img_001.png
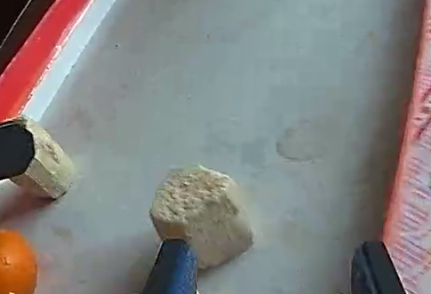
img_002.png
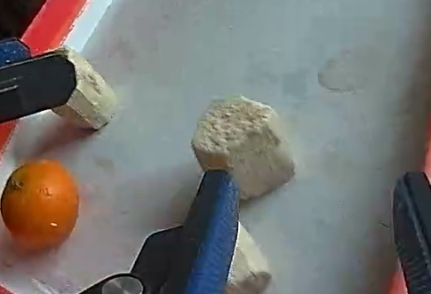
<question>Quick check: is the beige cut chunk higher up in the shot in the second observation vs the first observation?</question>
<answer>Yes</answer>
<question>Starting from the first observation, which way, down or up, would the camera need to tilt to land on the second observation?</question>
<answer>Down</answer>
